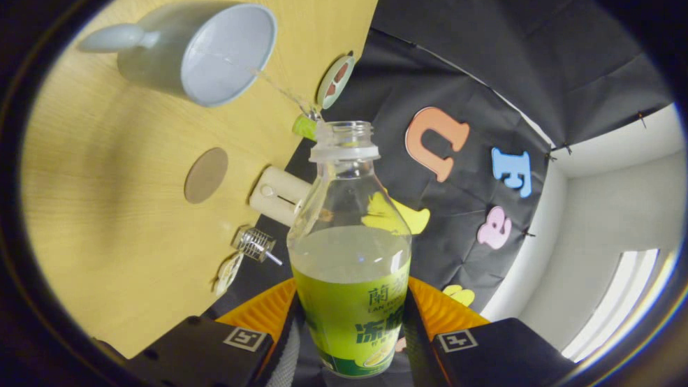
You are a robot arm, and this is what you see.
Report the depth value at the point at (539, 116).
(a) 28 centimeters (b) 48 centimeters (c) 17 centimeters (d) 81 centimeters
d
depth of the point at (384, 58)
(a) 156 centimeters (b) 83 centimeters
b
In this image, is the point at (308, 140) over 140 centimeters away from the camera?
(a) Yes (b) No
b
If you measured straight from the point at (499, 187) to the point at (539, 116) with a ruler, what would you get?
(a) 56 centimeters (b) 84 centimeters
a
Which is nearer to the camera, would you say: the point at (259, 310) or the point at (499, 187)?
(a) the point at (259, 310) (b) the point at (499, 187)
a
Give me the range from the camera to the point at (458, 214).
(a) 95 centimeters (b) 187 centimeters (c) 365 centimeters (d) 715 centimeters
a
